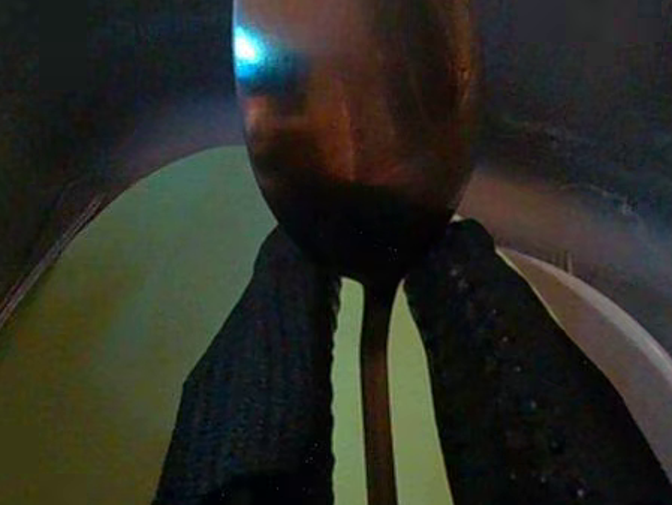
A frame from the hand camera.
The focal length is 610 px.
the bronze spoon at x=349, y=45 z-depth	7.9 cm
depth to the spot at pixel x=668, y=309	33.6 cm
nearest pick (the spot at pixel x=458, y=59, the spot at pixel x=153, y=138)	the spot at pixel x=458, y=59
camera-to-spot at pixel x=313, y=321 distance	7.4 cm
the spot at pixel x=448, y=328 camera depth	8.0 cm
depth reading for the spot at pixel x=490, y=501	6.7 cm
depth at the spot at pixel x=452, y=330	7.9 cm
